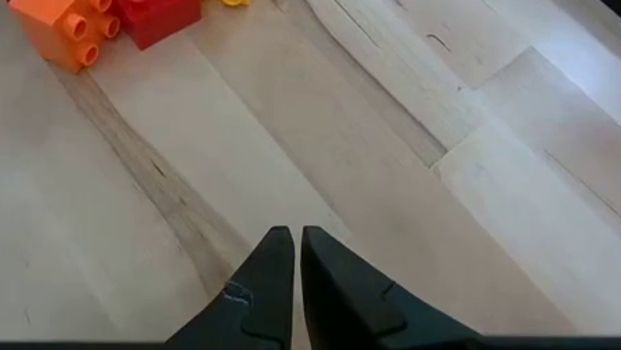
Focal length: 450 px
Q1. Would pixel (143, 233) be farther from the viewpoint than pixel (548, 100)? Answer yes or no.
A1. No.

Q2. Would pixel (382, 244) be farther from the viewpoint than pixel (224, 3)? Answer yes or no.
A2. No.

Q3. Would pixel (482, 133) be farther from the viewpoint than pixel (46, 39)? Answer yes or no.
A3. Yes.

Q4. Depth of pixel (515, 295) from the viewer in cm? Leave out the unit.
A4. 17.8

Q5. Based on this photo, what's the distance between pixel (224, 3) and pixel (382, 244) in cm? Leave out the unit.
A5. 12.8

